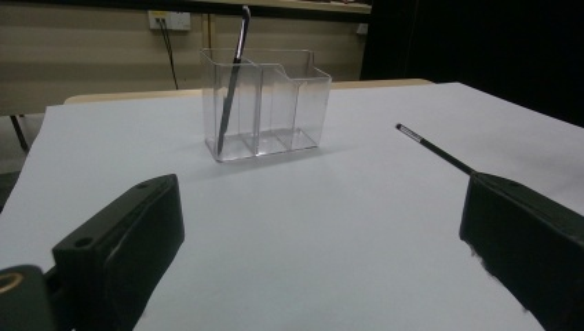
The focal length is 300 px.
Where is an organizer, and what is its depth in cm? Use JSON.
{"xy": [280, 86], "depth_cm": 29.3}
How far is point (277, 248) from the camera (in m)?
0.222
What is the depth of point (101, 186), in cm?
26.0
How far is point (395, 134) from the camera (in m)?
0.422
